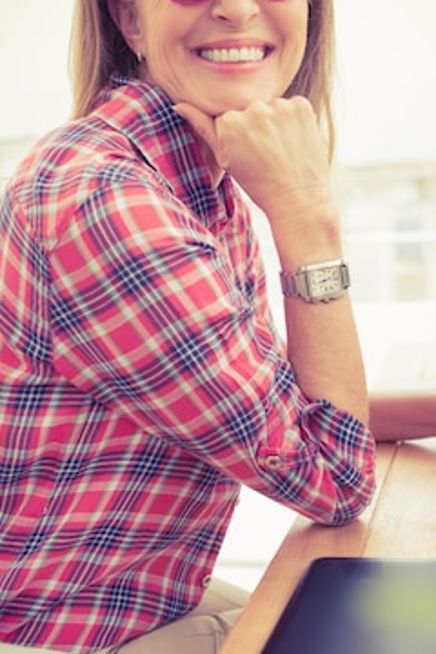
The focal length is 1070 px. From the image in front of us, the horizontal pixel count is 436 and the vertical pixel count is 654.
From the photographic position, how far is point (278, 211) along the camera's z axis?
1.12 m

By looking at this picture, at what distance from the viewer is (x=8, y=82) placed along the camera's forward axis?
329 centimetres

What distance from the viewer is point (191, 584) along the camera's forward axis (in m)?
1.10

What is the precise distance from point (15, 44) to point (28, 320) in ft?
7.94

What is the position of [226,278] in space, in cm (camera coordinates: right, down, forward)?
(1, -4, 99)

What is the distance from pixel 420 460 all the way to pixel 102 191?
0.54m

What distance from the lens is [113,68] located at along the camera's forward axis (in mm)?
1375

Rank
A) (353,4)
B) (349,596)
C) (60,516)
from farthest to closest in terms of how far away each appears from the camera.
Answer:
(353,4) > (60,516) > (349,596)

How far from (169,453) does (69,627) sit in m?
0.19

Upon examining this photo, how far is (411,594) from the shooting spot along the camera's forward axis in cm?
26

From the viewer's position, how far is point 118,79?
1283mm

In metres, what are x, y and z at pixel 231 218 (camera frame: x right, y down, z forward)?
(0.02, -0.13, 1.28)

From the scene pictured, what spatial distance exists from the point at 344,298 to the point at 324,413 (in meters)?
0.13

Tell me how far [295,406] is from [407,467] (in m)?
0.28

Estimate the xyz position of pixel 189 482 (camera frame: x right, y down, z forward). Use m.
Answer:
(-0.03, 0.15, 1.05)

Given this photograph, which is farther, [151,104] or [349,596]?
[151,104]

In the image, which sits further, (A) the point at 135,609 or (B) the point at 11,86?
(B) the point at 11,86

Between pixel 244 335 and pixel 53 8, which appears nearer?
pixel 244 335

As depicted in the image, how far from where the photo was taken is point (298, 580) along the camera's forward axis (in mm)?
864

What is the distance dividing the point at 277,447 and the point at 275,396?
45mm

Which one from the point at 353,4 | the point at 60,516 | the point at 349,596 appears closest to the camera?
the point at 349,596

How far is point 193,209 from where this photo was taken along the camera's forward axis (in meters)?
1.17

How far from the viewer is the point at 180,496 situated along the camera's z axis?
1051mm
